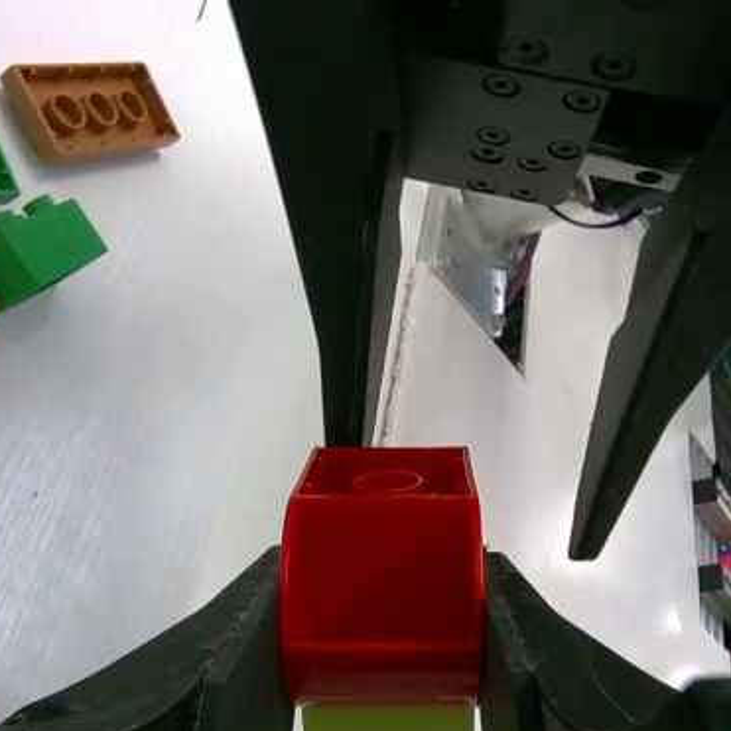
How broad is the red lego near [383, 556]? A rough figure will do.
3 cm.

How far apart are the red lego near [383, 556] and the green lego near [28, 251] in real space, point to point? A rough figure will do.
17 cm.

Need depth of the green lego near [28, 251] from the camera. A rough figure will do.
23 cm.

